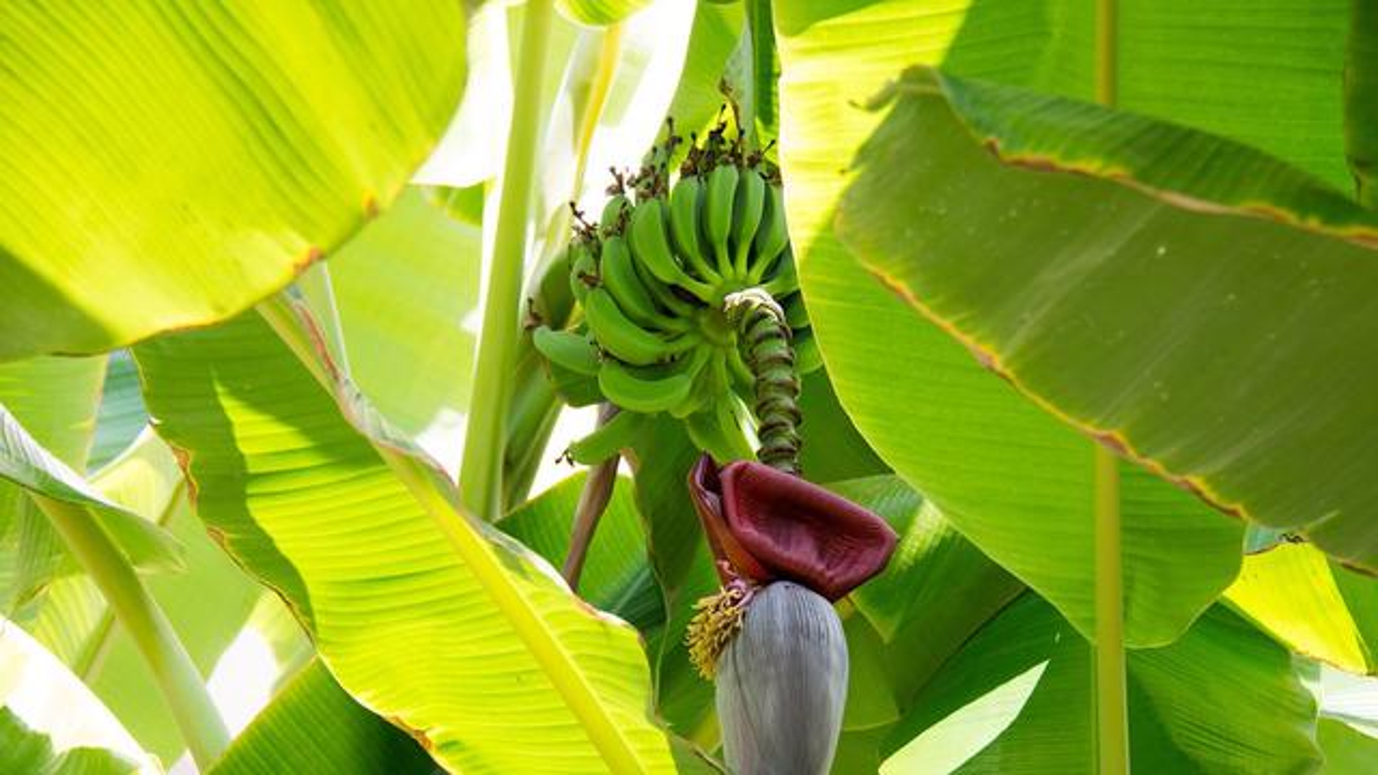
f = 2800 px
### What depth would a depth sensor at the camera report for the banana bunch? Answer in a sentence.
It's about 3.30 m away.

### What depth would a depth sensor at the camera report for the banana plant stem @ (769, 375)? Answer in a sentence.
It's about 2.65 m away.

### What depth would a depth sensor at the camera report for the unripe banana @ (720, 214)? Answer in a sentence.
It's about 3.26 m away.

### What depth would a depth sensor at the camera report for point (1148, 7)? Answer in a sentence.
It's about 2.85 m away.

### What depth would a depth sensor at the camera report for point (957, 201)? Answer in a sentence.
It's about 2.39 m away.

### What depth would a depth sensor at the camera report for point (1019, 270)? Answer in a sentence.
It's about 2.42 m away.

